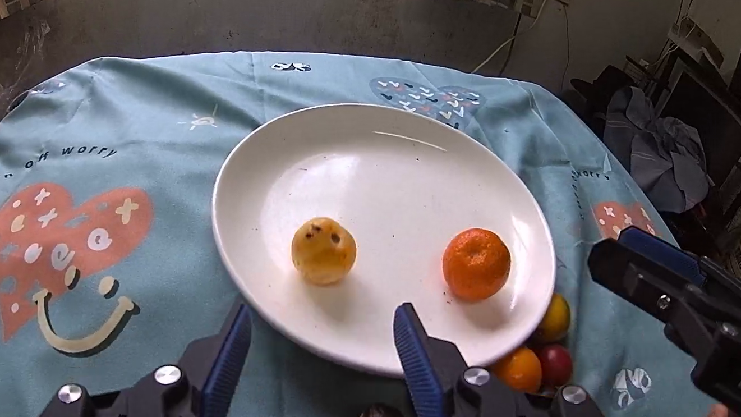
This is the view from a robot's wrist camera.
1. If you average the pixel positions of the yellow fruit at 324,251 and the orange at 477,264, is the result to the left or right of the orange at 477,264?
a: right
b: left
b
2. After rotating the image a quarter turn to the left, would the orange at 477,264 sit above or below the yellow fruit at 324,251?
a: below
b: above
b
